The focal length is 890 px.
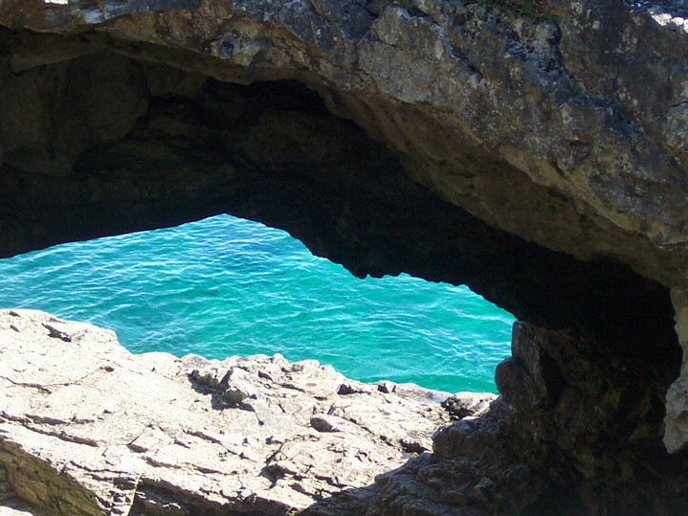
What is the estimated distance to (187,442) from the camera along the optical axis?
10518 mm

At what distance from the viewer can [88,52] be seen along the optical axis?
7.91 meters

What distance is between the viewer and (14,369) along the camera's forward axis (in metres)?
11.1

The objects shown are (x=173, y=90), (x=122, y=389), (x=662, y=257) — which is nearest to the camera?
(x=662, y=257)

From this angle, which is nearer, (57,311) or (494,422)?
(494,422)

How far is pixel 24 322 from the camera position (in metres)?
12.8

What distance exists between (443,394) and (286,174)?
517 centimetres

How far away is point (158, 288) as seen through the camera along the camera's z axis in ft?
68.1

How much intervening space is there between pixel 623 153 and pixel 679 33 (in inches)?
30.1

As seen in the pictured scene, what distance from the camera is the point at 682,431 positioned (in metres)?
6.20

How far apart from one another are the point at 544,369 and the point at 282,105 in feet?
14.7

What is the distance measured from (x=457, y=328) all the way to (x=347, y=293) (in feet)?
9.17

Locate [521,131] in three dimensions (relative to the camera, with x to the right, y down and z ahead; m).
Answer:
(1.14, -0.82, 5.72)

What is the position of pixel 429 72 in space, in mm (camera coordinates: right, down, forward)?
(567, -1235, 5893)

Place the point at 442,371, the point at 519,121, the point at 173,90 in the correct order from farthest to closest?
the point at 442,371 → the point at 173,90 → the point at 519,121

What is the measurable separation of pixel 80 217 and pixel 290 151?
7.99 feet

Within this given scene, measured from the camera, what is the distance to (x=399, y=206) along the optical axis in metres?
9.79

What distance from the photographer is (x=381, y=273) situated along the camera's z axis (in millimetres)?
10394

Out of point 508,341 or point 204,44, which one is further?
point 508,341

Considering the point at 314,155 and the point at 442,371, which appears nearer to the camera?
the point at 314,155

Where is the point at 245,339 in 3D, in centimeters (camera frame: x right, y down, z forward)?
(-219, 181, 1993)

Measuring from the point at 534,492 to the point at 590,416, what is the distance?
1.08m

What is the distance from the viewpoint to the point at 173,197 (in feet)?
32.4
